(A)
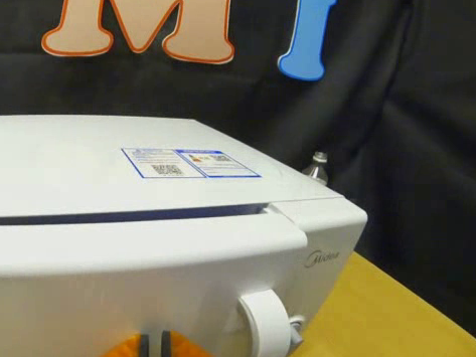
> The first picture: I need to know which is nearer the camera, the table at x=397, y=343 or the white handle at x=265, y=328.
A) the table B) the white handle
B
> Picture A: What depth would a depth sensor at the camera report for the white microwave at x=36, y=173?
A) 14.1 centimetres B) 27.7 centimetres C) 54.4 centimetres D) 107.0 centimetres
A
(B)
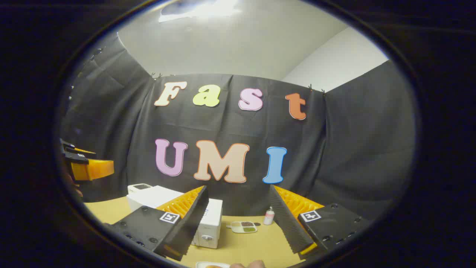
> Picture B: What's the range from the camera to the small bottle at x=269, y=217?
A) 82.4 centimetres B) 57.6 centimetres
B
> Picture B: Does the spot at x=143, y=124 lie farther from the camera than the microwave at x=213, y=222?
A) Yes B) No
A
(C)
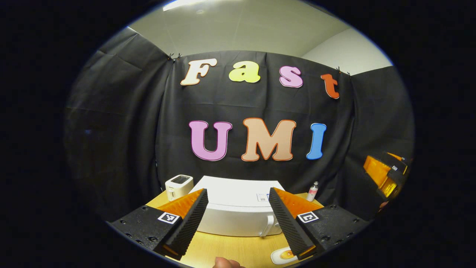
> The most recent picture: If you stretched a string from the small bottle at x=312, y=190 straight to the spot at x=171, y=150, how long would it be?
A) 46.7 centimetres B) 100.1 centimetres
B
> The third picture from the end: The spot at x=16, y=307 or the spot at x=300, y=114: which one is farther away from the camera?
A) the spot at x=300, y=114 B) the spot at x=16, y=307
A
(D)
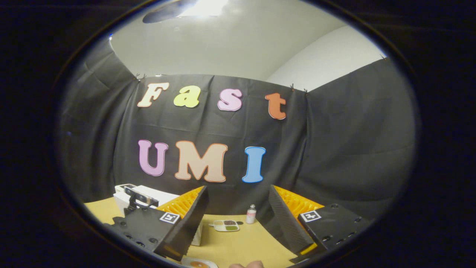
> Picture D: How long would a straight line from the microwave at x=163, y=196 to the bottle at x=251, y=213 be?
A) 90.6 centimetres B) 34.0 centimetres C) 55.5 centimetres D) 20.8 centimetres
C
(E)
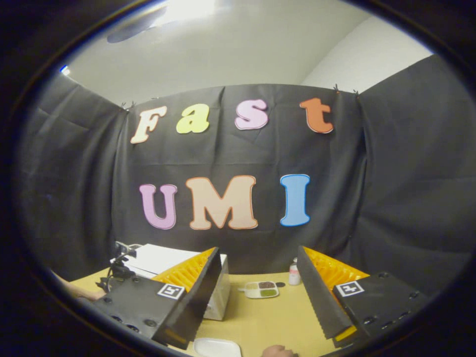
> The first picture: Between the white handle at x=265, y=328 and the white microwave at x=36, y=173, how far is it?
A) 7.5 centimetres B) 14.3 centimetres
B
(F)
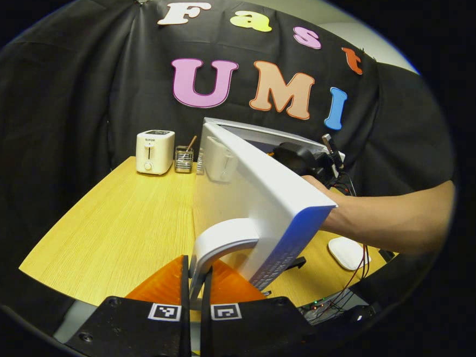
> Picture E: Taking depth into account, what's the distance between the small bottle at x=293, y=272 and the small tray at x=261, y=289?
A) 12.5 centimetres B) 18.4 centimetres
B
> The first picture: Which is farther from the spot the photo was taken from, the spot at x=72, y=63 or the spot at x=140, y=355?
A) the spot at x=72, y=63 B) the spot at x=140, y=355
A
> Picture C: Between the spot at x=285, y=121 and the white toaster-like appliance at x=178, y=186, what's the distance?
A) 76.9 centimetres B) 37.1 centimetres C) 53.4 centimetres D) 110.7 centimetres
A
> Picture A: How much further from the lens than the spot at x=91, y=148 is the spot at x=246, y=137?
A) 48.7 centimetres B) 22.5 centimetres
A
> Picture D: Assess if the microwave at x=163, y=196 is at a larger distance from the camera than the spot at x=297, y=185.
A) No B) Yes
A
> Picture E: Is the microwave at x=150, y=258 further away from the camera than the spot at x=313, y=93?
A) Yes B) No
B
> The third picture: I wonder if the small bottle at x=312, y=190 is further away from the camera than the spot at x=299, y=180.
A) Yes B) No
B
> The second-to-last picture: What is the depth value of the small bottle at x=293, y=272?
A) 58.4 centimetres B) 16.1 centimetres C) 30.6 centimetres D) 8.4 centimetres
A
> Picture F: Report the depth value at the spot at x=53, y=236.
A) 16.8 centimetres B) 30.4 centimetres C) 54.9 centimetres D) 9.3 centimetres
A
